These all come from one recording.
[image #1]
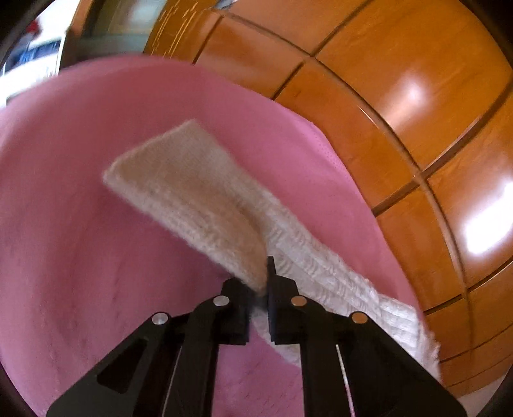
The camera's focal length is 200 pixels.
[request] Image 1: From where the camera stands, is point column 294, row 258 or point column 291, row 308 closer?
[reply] Point column 291, row 308
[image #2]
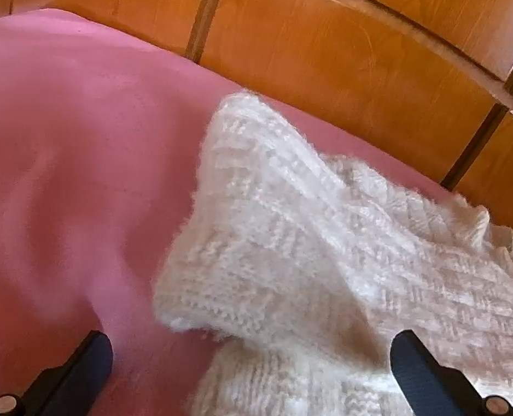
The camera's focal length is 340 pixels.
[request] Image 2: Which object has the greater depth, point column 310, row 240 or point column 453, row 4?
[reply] Point column 453, row 4
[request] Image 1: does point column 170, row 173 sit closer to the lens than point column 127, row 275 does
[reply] No
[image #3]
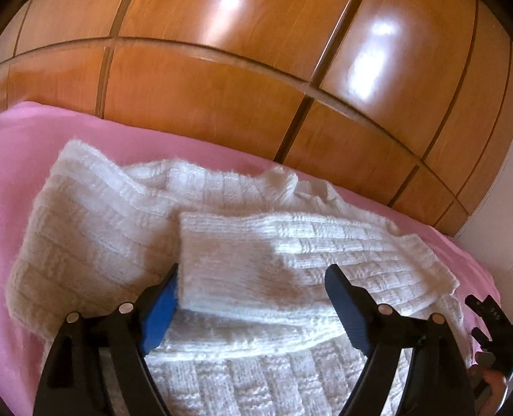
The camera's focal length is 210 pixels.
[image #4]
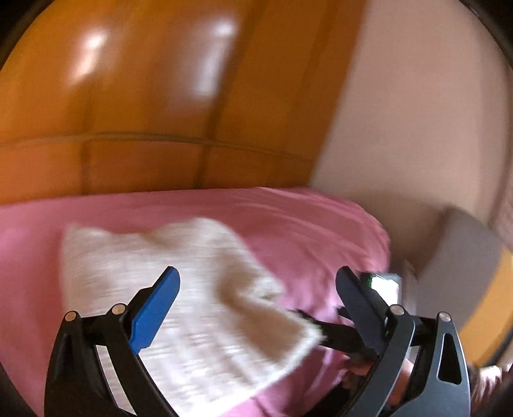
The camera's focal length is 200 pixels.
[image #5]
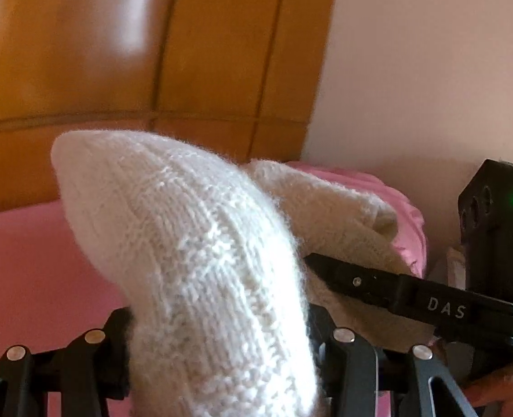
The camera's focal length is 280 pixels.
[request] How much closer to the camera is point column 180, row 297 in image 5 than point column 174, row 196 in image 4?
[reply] 45.4cm
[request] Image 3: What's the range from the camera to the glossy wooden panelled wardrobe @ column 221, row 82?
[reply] 31.6cm
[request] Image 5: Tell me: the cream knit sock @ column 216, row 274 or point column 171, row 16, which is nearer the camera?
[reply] The cream knit sock @ column 216, row 274
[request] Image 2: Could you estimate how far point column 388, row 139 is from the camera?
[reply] 42.8cm
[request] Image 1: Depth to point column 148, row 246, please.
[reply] 10.1cm
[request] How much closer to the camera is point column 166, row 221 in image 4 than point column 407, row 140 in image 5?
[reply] 58.3cm
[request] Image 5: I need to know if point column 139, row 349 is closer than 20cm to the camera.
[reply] Yes
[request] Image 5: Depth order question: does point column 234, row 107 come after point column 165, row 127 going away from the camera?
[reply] Yes
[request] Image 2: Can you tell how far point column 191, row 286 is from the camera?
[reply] 10.5cm
